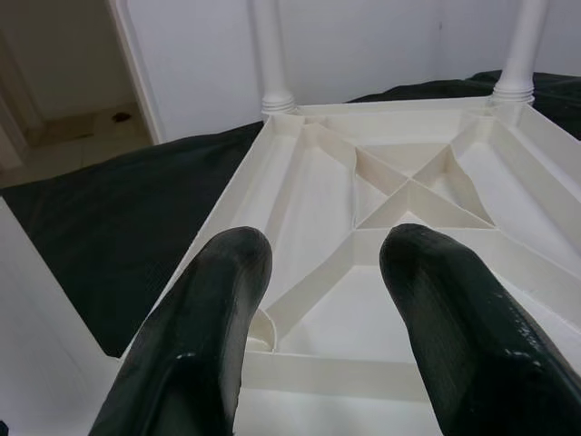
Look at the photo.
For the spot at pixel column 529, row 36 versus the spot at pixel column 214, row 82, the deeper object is the spot at pixel column 214, row 82.
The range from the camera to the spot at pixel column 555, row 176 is 32.2cm.
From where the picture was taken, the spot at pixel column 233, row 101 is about 57.5cm away.
